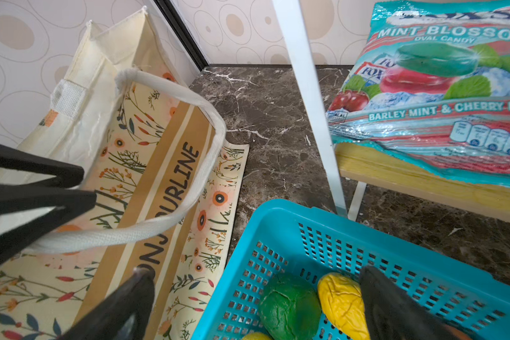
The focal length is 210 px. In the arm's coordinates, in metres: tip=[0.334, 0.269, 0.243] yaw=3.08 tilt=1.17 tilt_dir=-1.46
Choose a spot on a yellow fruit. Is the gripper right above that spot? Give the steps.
Yellow fruit: pixel (343, 306)
Spot straight below the gripper: (322, 311)
Error right in the image ~ 0.024 m
Error up in the image ~ 0.002 m
Image right, in the arm's axes = (cos(yaw), sin(yaw)) = (cos(3.08), sin(3.08)) = (-0.998, 0.062)
Image up, in the arm's axes = (-sin(yaw), cos(yaw)) = (-0.062, -0.998)
Move = error right * image right + error up * image up = 0.024 * (-0.998, 0.062) + 0.002 * (-0.062, -0.998) = (-0.024, -0.001) m
Target = tip + move = (0.334, 0.269) + (-0.024, -0.001) = (0.310, 0.268) m
Length of the move = sqrt((-0.024)**2 + (-0.001)**2) = 0.024 m
Lined up (within 0.02 m)? 0.024 >= 0.02, so no
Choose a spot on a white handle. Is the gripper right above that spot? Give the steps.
White handle: pixel (57, 241)
Spot straight below the gripper: (322, 311)
Error right in the image ~ -0.158 m
Error up in the image ~ 0.035 m
Image right, in the arm's axes = (cos(yaw), sin(yaw)) = (cos(3.08), sin(3.08)) = (-0.998, 0.062)
Image up, in the arm's axes = (-sin(yaw), cos(yaw)) = (-0.062, -0.998)
Move = error right * image right + error up * image up = -0.158 * (-0.998, 0.062) + 0.035 * (-0.062, -0.998) = (0.156, -0.045) m
Target = tip + move = (0.334, 0.269) + (0.156, -0.045) = (0.490, 0.224) m
Length of the move = sqrt(0.156**2 + (-0.045)**2) = 0.162 m
Lined up (within 0.02 m)? 0.162 >= 0.02, so no
